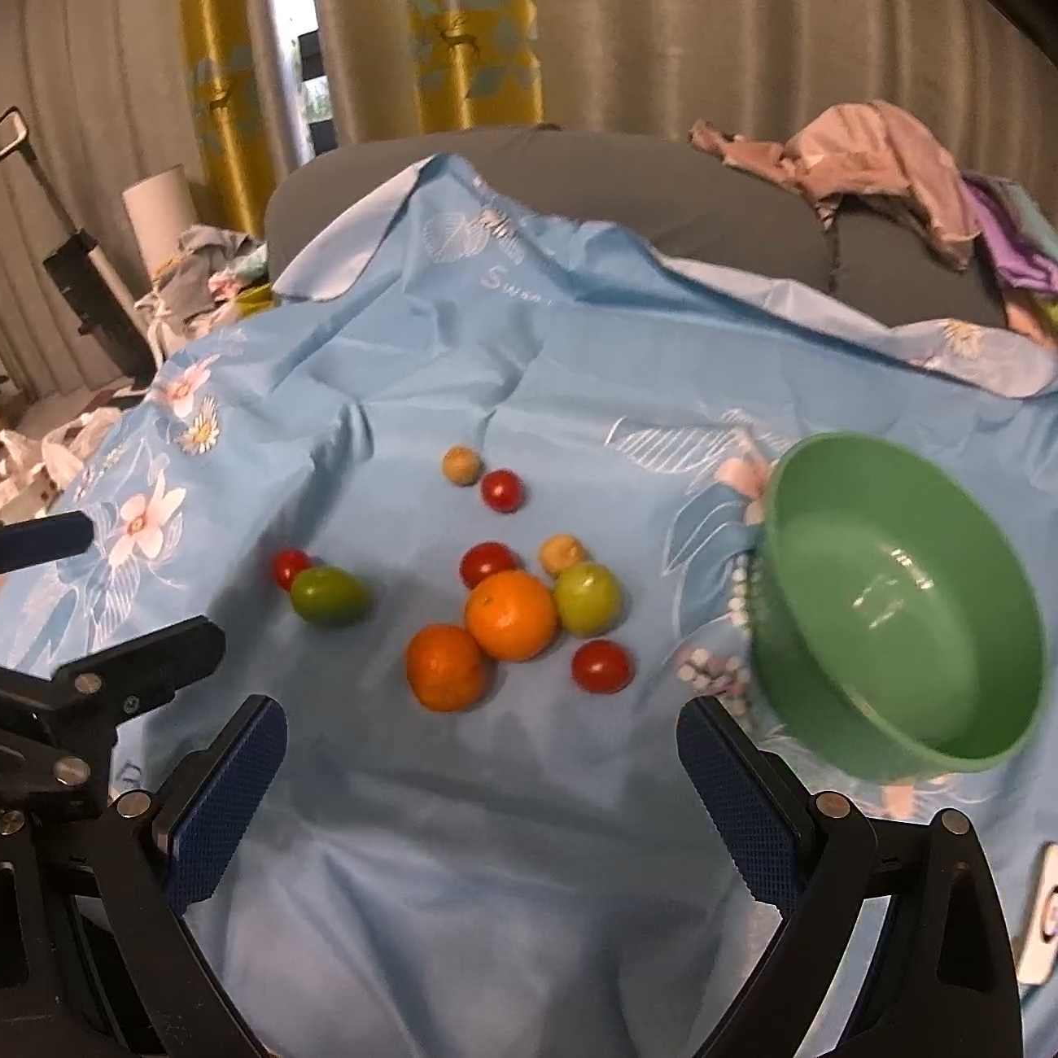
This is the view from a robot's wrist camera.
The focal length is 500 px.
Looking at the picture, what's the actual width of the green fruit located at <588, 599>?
3.5 cm
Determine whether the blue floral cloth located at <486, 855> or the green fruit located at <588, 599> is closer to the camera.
the blue floral cloth
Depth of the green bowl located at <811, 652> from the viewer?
16.1 cm
